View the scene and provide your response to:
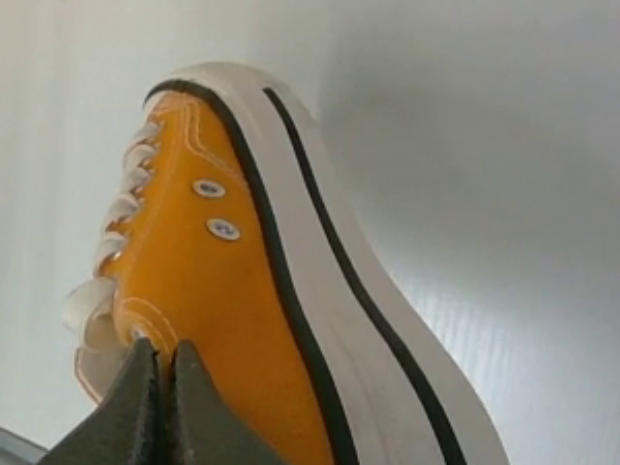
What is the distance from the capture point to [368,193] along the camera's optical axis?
1.220 feet

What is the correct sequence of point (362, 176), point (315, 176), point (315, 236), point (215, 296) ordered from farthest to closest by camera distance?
point (362, 176)
point (315, 176)
point (315, 236)
point (215, 296)

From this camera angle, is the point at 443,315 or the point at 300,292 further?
the point at 443,315

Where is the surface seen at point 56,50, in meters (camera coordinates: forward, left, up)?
(0.474, 0.153, 0.111)

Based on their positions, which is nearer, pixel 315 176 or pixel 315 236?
pixel 315 236

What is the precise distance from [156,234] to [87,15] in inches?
13.01

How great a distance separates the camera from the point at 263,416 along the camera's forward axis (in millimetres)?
142

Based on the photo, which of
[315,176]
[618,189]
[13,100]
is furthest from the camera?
[13,100]

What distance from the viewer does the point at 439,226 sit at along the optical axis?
35.6 cm

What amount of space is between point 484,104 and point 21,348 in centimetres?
32.1

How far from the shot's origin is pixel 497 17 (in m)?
0.343

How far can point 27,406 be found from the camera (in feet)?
1.619

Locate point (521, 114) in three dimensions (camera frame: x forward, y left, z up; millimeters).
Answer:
(338, -82, 47)

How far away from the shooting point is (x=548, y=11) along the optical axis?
0.333 metres

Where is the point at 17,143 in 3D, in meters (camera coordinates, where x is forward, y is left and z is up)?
(0.495, 0.186, 0.057)

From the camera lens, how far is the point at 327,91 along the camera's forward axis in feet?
1.254

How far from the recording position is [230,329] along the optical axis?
0.509 feet

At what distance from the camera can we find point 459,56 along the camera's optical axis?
351 millimetres

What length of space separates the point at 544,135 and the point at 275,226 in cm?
17.9

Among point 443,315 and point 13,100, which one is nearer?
point 443,315

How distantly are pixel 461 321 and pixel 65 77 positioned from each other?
0.274 meters

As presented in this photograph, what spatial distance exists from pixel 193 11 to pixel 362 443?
0.321m

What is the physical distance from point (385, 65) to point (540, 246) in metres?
0.103
